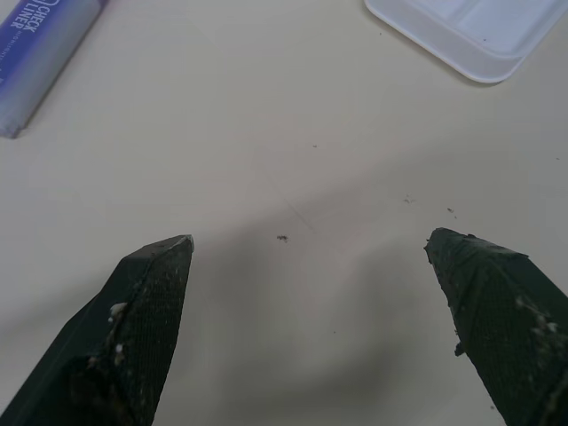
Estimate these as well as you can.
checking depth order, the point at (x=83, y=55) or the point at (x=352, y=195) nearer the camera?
the point at (x=352, y=195)
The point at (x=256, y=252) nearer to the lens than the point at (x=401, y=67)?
yep
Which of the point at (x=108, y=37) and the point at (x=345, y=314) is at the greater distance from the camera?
the point at (x=108, y=37)
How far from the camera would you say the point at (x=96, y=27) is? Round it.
18 cm
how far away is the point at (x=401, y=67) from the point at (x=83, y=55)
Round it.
15 cm
